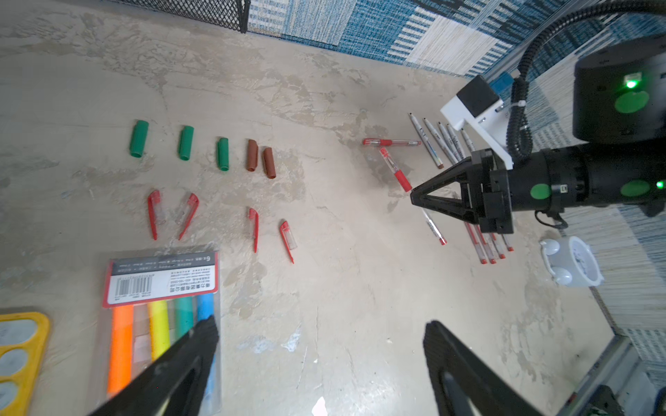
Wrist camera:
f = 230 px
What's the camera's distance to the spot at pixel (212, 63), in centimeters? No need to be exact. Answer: 36 cm
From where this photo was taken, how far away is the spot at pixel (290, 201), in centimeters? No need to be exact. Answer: 32 cm
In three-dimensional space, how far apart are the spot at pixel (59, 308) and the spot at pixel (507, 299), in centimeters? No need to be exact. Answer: 61 cm
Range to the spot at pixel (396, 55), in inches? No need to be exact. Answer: 23 in
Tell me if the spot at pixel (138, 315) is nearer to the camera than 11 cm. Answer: no
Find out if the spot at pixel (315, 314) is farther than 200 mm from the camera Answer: yes
